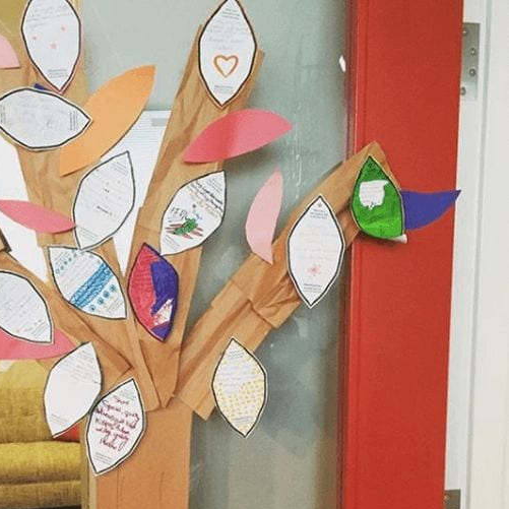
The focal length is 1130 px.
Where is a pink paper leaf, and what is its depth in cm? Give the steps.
Location: (236, 135)
Edges: (184, 153), (284, 119)
Span in pixels = √((284 − 184)² + (153 − 119)²) = 106 px
True span ≈ 16.4 cm
Distance from the camera = focal length × true span / span in pixels = 1130 × 16.4 / 106 = 174.8 cm
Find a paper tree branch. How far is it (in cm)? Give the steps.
Location: (260, 292)
Edges: (179, 397), (376, 143)
Span in pixels = √((376 − 179)² + (397 − 143)²) = 321 px
True span ≈ 50.5 cm
Distance from the camera = focal length × true span / span in pixels = 1130 × 50.5 / 321 = 177.8 cm
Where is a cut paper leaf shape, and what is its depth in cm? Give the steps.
Location: (315, 251)
Edges: (310, 307), (320, 196)
Span in pixels = √((320 − 310)² + (307 − 196)²) = 111 px
True span ≈ 17.4 cm
Distance from the camera = focal length × true span / span in pixels = 1130 × 17.4 / 111 = 177.1 cm
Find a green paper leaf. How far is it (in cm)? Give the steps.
Location: (377, 202)
Edges: (367, 157), (386, 239)
Span in pixels = √((386 − 367)² + (239 − 157)²) = 84 px
True span ≈ 13.1 cm
Distance from the camera = focal length × true span / span in pixels = 1130 × 13.1 / 84 = 176.2 cm
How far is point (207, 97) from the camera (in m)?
1.72
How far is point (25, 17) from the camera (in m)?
1.66
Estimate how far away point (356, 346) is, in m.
1.81
